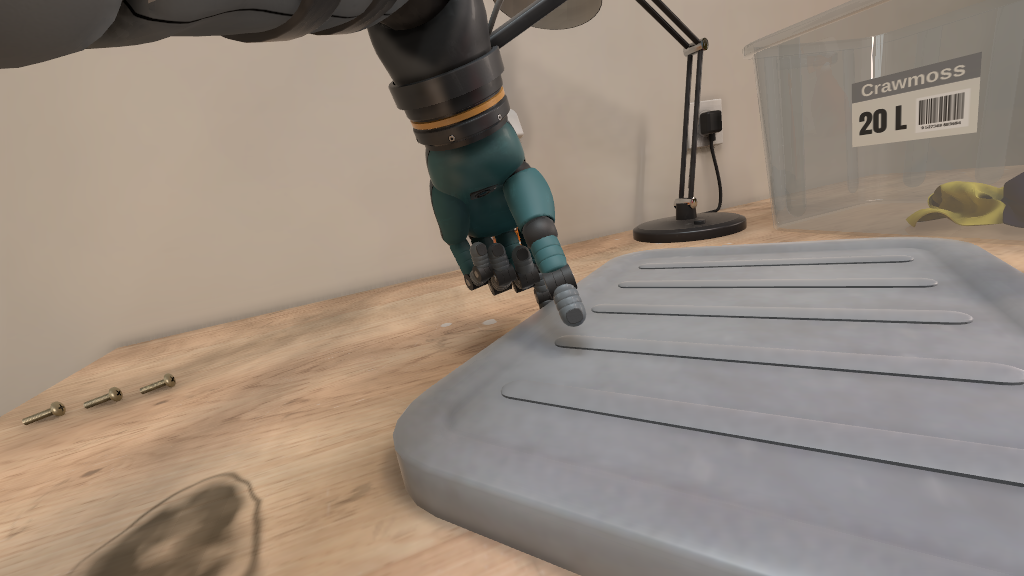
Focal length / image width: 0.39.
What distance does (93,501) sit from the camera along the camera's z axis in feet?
0.73

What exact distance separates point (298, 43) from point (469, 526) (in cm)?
65.0

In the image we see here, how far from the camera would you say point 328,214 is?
0.62 meters

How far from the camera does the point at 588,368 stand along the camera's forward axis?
235mm

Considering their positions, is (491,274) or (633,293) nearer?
(491,274)

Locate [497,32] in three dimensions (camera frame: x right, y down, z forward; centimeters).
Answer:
(-0.8, -14.1, 23.2)

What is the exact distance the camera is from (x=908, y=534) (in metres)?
0.11

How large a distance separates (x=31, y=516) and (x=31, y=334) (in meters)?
0.48

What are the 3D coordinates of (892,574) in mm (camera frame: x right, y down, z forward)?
(90, 67, 99)

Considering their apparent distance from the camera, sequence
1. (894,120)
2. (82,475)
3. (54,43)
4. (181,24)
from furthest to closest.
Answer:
(894,120)
(82,475)
(181,24)
(54,43)

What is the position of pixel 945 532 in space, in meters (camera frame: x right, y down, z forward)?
(0.114, 0.064, 0.111)

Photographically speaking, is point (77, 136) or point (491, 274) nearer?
point (491, 274)

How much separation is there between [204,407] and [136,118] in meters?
0.44

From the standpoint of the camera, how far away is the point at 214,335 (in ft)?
1.76

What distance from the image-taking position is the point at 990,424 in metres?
0.14

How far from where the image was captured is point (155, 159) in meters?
0.54

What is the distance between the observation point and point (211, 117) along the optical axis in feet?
1.82

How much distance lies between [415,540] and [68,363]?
664 mm

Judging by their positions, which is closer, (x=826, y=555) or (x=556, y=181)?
(x=826, y=555)

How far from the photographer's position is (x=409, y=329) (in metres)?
0.42

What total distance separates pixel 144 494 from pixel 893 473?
0.33 m

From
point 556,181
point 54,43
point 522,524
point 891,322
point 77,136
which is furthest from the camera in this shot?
point 556,181

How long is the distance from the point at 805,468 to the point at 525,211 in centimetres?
18.7
